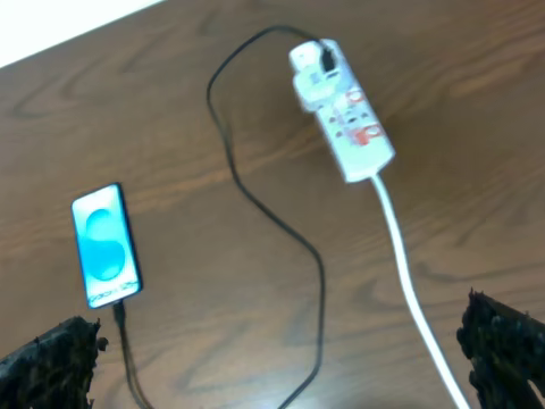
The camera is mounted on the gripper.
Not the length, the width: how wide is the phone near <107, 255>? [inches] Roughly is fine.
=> 3
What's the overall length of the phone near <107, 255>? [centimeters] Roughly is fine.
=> 15
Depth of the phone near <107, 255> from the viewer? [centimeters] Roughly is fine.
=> 49
